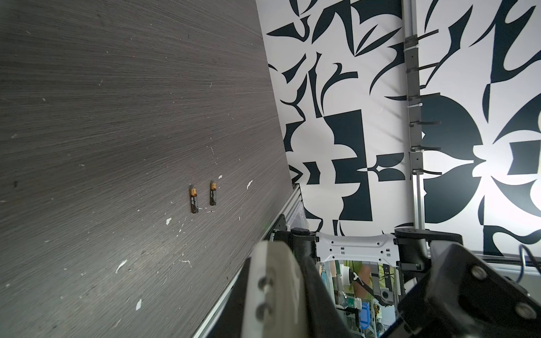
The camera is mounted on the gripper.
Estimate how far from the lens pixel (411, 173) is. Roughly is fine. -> 65 cm
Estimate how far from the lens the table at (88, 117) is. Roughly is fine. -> 23 cm
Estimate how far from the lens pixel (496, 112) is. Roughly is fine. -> 54 cm
